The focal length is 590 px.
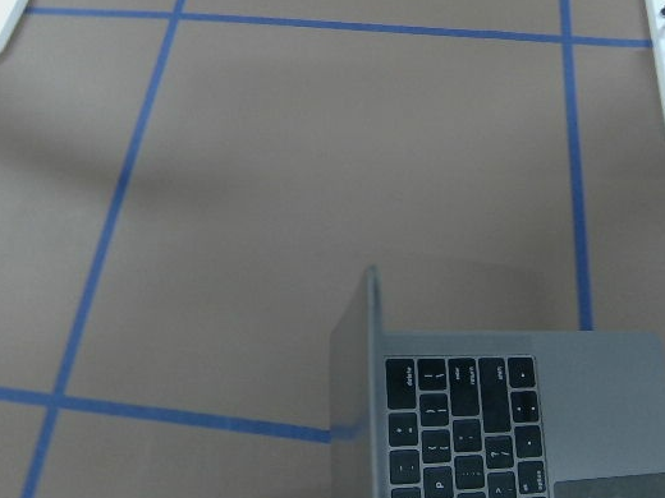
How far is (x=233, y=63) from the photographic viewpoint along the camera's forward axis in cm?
58.7

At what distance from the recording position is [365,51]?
57.9cm

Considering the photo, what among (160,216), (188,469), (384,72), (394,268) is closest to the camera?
(188,469)

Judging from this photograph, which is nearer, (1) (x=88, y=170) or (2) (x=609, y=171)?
(2) (x=609, y=171)

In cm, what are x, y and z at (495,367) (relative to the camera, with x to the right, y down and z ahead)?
(9.9, 7.2, 36.0)

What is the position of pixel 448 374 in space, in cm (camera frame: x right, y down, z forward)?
(6.9, 7.5, 35.3)

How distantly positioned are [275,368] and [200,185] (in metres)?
0.181

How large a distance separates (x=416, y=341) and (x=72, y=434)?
0.908 feet

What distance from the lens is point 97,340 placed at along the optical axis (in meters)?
0.476

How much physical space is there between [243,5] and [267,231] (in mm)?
265

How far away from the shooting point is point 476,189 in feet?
1.680

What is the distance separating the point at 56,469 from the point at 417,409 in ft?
0.914

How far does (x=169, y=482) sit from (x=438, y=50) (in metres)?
0.446

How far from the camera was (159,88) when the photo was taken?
1.899 ft

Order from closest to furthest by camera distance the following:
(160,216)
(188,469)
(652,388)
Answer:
(652,388)
(188,469)
(160,216)

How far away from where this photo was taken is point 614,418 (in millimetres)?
363

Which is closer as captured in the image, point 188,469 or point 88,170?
point 188,469

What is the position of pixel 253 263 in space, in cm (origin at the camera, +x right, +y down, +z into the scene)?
(-6.6, 1.2, 49.9)

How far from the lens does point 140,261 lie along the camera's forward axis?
504 millimetres

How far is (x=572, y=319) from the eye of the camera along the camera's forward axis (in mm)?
453

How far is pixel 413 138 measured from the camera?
1.775ft

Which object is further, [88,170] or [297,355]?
[88,170]

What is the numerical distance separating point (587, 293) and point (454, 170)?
0.492ft
